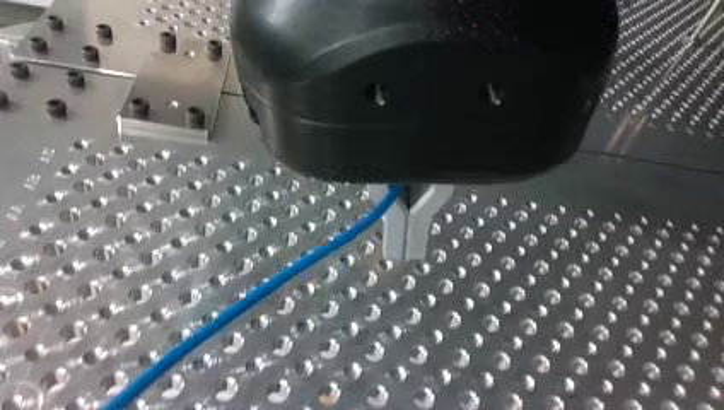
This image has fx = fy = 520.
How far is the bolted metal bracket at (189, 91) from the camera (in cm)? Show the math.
Real size ≈ 5.0 cm
Edge pixels: (135, 80), (219, 98)
Size in the image = √((219 − 135)² + (98 − 80)²) = 86 px
Depth = focal length × real size ÷ size in the image = 520 × 5.0 ÷ 86 = 30.2 cm
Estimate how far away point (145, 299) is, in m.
0.221
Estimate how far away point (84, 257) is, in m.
0.227
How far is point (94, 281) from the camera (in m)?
0.221
